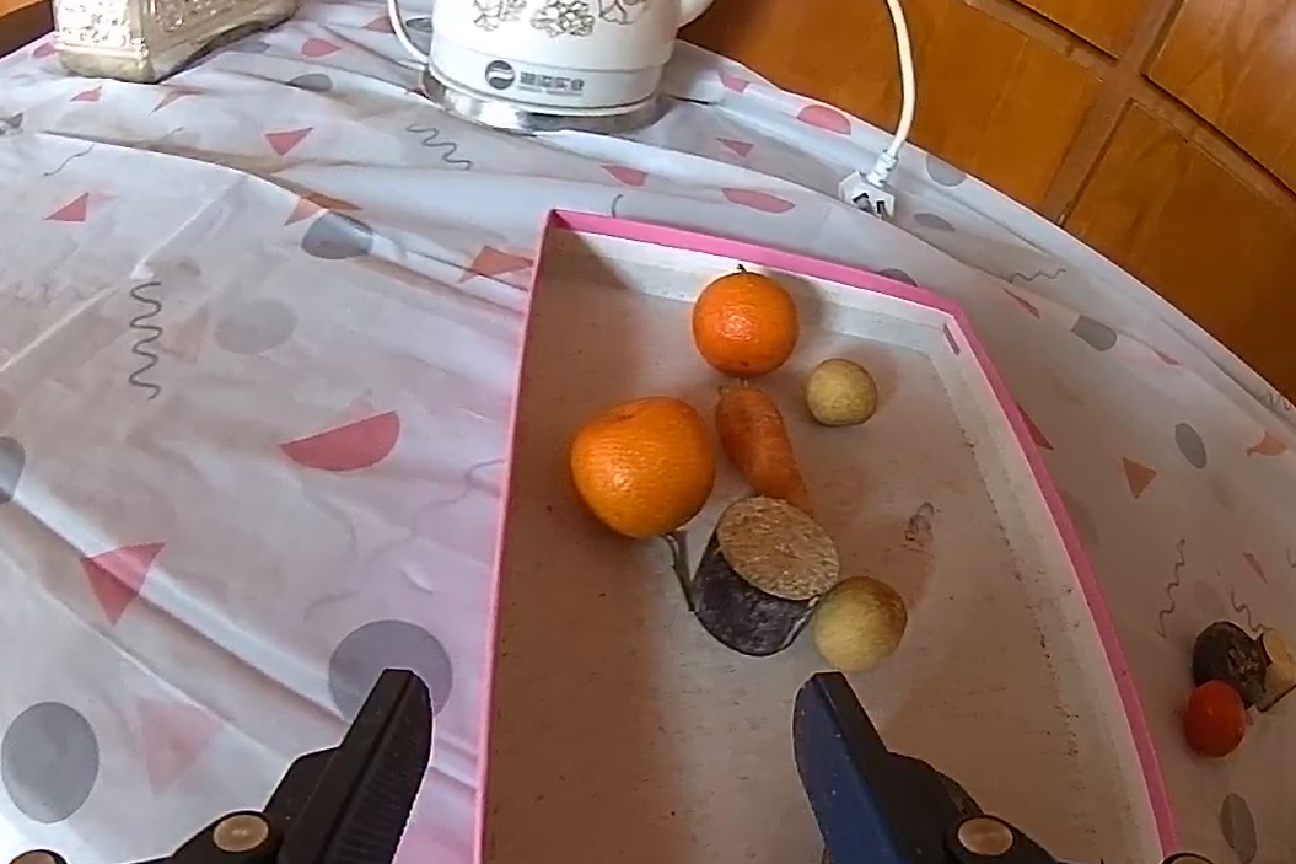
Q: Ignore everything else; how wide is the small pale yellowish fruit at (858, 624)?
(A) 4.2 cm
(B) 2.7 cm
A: B
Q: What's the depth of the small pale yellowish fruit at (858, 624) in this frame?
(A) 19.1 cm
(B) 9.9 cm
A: A
